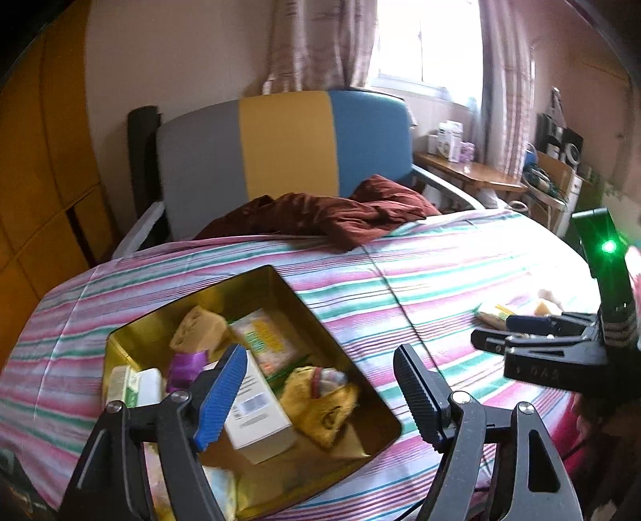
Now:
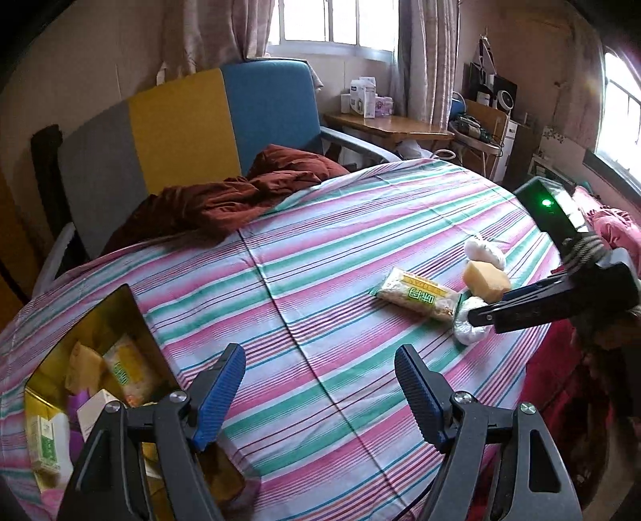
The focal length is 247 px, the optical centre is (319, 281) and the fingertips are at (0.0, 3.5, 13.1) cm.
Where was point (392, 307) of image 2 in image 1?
[486, 325]
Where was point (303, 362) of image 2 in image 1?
[427, 354]
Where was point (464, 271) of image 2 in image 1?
[536, 307]
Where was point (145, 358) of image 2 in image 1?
[284, 333]
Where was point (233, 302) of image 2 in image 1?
[367, 302]
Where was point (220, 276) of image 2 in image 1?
[352, 279]
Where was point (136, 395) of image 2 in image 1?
[274, 363]
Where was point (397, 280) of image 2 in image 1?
[491, 305]
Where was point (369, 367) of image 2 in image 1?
[471, 365]
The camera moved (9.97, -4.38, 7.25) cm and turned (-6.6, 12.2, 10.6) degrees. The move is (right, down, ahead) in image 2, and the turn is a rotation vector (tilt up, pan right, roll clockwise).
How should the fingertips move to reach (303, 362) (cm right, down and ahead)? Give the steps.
In image 1: (427, 354)
Lens distortion: too large to triangulate
Depth: about 23.9 cm
Right of the camera: about -1.5 cm
Down from the camera: about 8.2 cm
Offset = (right, down, depth) - fingertips = (-1.5, 8.2, 23.9) - (0.0, 3.5, 13.1) = (-1.5, 4.7, 10.8) cm
Between the fingers? no
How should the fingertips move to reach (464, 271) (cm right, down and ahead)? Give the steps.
In image 1: (536, 307)
Lens distortion: too large to triangulate
Depth: about 29.9 cm
Right of the camera: about 20.2 cm
Down from the camera: about -1.3 cm
Offset = (right, down, depth) - fingertips = (20.2, -1.3, 29.9) - (0.0, 3.5, 13.1) = (20.2, -4.8, 16.8) cm
Between the fingers? no
